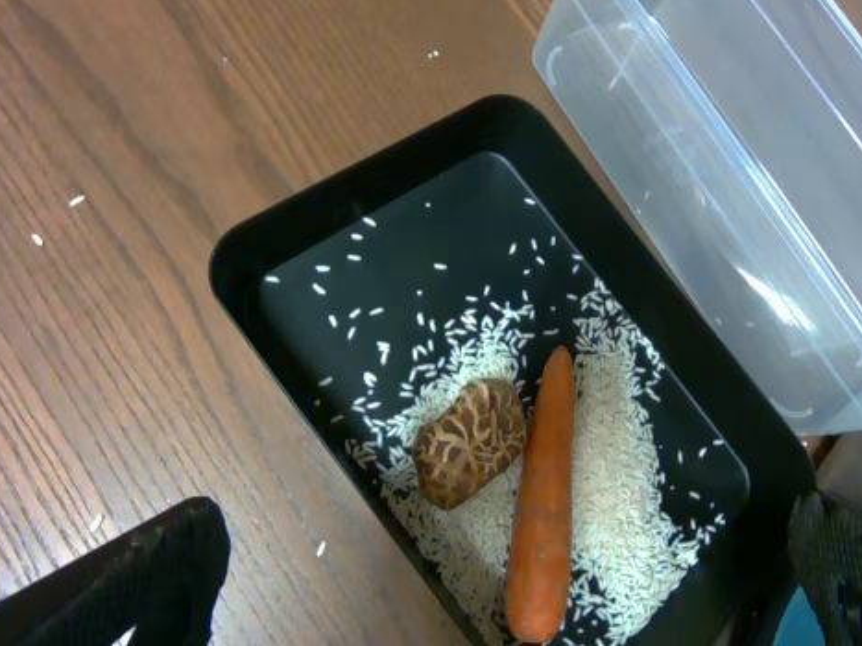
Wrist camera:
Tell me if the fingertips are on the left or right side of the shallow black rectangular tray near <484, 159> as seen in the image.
Right.
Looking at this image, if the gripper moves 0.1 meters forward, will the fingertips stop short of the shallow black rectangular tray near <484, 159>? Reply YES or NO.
YES.
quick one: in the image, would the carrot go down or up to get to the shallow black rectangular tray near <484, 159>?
Up.
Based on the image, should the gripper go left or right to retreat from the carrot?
Left.
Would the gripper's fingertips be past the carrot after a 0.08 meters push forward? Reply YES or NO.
NO.
